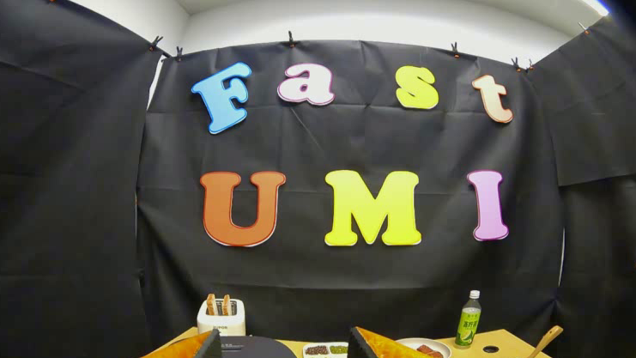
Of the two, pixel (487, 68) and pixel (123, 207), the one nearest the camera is pixel (123, 207).
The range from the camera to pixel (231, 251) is 86.3 cm.
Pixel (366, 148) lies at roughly 95.2 cm from the camera.
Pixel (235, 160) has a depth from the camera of 96.8 cm.
